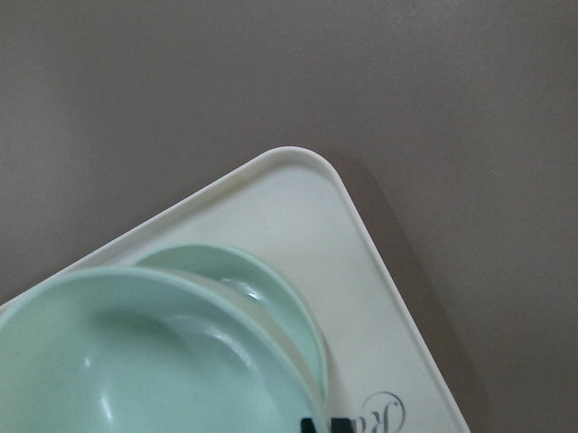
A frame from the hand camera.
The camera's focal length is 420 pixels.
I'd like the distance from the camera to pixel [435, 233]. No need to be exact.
24 cm
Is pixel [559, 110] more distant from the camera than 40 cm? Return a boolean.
false
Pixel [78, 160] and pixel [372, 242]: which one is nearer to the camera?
pixel [372, 242]
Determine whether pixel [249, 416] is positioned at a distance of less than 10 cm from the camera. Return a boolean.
false
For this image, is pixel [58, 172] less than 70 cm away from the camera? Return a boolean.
true
